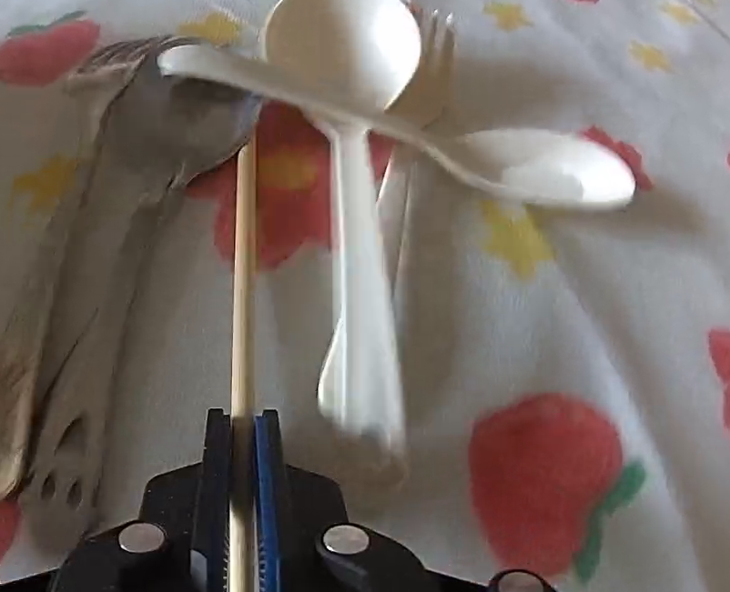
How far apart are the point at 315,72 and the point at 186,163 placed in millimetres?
54

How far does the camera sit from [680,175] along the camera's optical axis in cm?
20.1

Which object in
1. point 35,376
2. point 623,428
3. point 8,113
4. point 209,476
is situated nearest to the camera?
point 209,476

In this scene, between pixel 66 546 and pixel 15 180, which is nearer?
pixel 66 546

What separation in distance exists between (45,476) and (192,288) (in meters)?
0.063

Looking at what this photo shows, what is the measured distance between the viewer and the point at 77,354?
130 millimetres

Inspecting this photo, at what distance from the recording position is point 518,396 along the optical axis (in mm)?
144

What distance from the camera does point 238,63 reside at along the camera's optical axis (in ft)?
0.522

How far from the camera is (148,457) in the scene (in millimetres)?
122

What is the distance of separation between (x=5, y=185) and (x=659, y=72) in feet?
0.955

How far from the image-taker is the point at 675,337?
162 mm

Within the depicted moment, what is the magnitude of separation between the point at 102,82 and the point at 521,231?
0.484 feet

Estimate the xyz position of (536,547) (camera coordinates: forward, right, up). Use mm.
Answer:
(125, 45, -61)

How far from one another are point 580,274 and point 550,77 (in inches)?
3.83

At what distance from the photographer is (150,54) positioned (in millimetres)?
164

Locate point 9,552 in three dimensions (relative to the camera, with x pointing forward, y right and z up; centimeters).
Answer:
(10.3, -8.1, -6.3)

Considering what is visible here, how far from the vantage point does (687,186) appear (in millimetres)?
199

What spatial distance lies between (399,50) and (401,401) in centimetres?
11.6

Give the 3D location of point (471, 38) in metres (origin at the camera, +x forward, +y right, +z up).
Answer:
(0.222, 0.050, 0.109)

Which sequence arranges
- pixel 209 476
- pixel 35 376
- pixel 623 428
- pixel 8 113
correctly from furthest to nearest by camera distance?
pixel 8 113 → pixel 623 428 → pixel 35 376 → pixel 209 476

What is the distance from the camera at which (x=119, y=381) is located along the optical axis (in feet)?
0.425

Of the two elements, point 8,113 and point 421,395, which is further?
point 8,113
